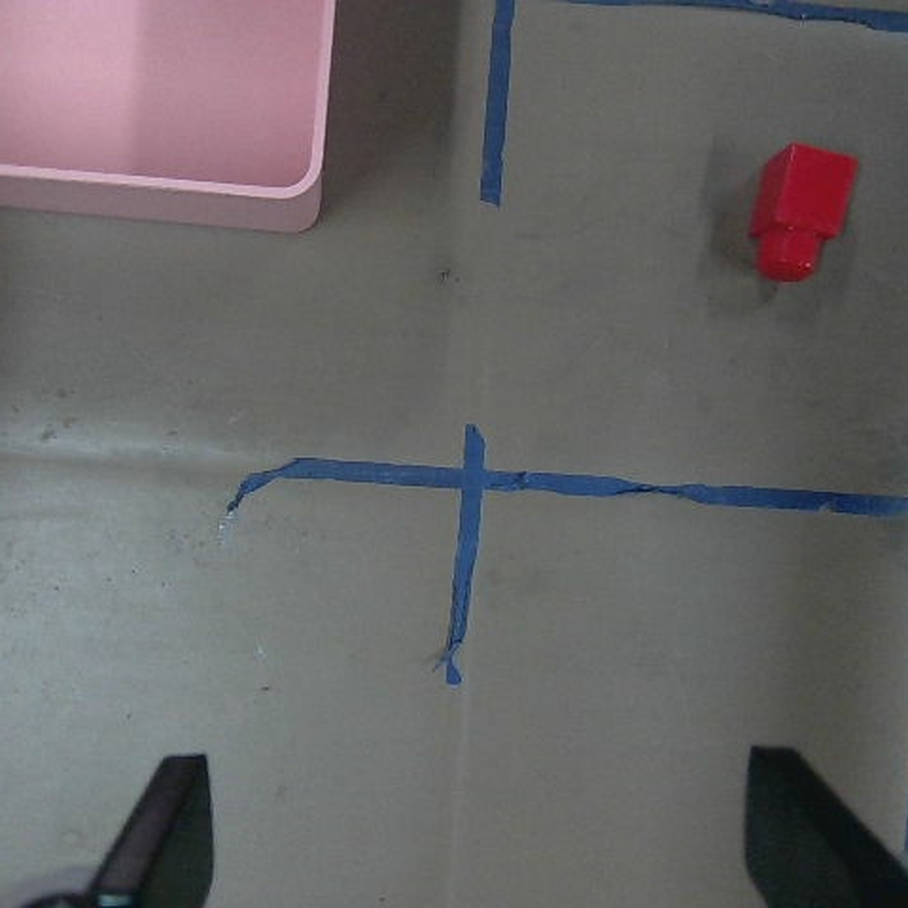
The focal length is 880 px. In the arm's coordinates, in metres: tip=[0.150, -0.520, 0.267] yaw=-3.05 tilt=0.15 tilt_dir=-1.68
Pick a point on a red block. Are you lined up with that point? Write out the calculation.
Red block: at (806, 180)
Spot straight below the gripper: (419, 591)
Gap right in the picture ≈ 0.178 m
Gap up in the picture ≈ 0.187 m
Picture right, in the arm's axes = (cos(yaw), sin(yaw)) = (cos(-3.05), sin(-3.05)) = (-0.996, -0.091)
Picture up, in the arm's axes = (-sin(yaw), cos(yaw)) = (0.091, -0.996)
Move = gap right × picture right + gap up × picture up = 0.178 × (-0.996, -0.091) + 0.187 × (0.091, -0.996) = (-0.160, -0.202) m
Goal = tip + move = (0.150, -0.520) + (-0.160, -0.202) = (-0.010, -0.722) m
Distance to move = √((-0.160)² + (-0.202)²) = 0.258 m
Lined up (within 0.02 m)? 0.258 ≥ 0.02, so no
